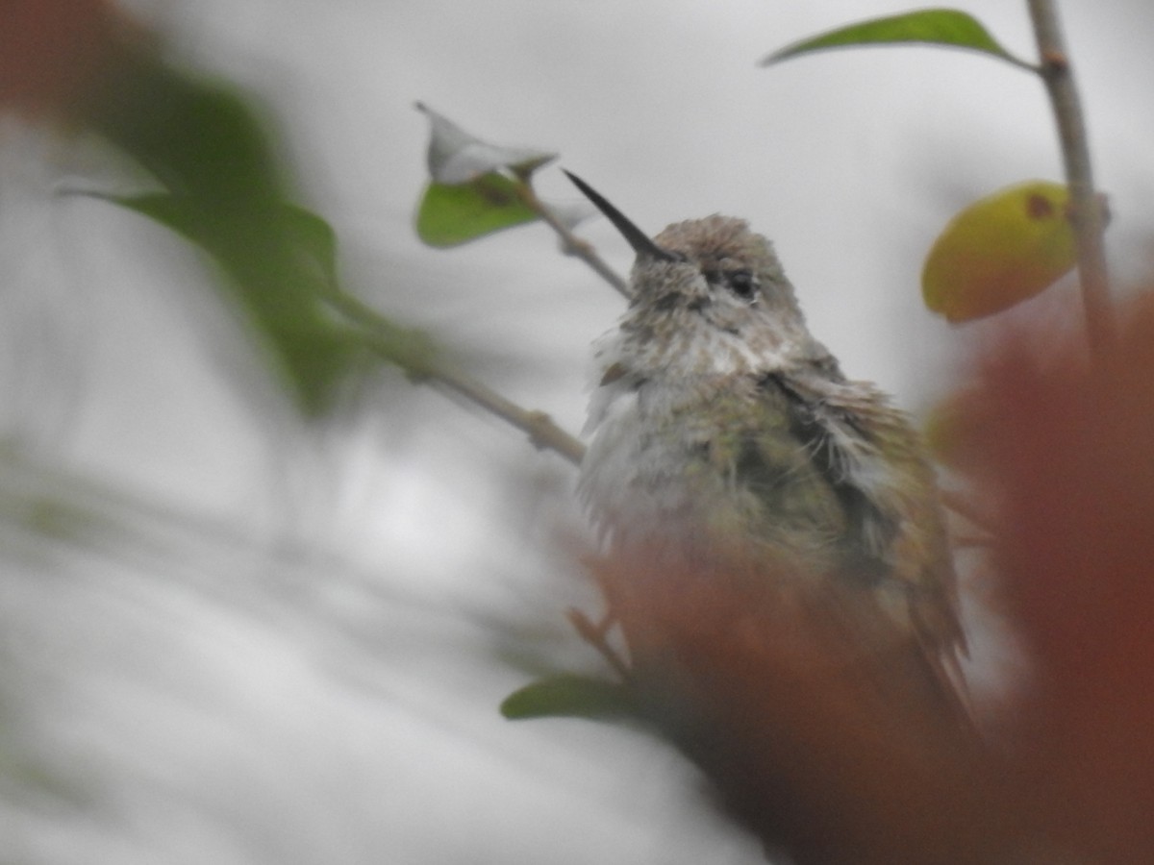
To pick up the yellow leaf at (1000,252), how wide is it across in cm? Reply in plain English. I'd estimate 1.5 cm.
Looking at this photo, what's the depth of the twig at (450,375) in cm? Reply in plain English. Roughly 22.4 cm.
